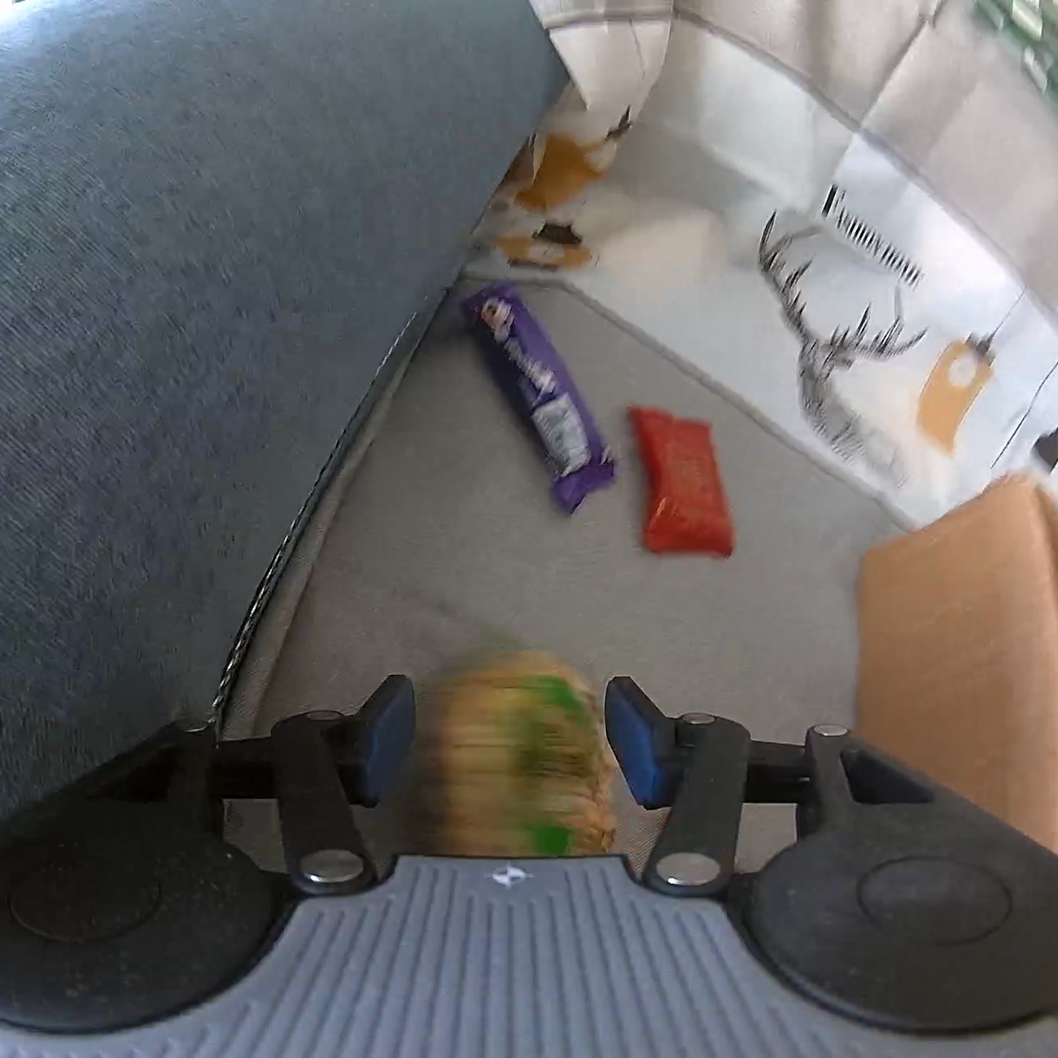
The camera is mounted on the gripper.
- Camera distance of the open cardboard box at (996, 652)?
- Approximately 21.4 cm.
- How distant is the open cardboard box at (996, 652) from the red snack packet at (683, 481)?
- Approximately 18.1 cm.
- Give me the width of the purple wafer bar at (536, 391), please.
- Approximately 3.0 cm.
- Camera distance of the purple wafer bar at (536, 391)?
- Approximately 26.1 cm.
